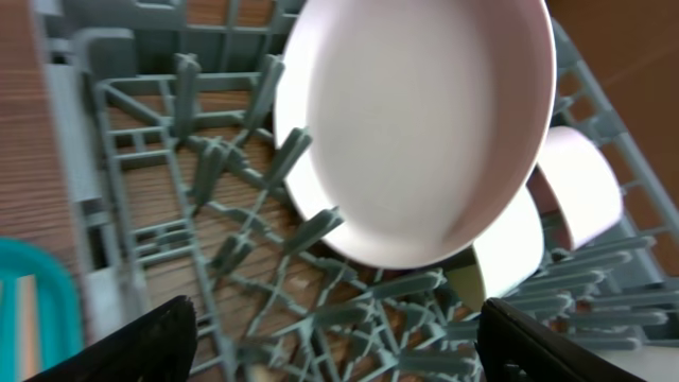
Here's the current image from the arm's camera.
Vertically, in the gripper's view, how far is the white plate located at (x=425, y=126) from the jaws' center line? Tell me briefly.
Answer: About 23 mm up.
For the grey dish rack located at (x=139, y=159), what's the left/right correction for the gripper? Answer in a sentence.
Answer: It comes to 133 mm left.
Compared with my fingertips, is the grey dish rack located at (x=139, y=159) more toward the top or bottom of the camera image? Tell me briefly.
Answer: The grey dish rack located at (x=139, y=159) is closer to the top edge than the fingertips.
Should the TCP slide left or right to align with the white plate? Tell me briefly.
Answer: Right, no doubt.
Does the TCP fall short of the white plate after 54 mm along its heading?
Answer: Yes.
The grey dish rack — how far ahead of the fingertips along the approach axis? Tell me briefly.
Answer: Still 144 mm.
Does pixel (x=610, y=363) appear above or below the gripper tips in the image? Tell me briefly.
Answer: In the image, pixel (x=610, y=363) is below the gripper tips.
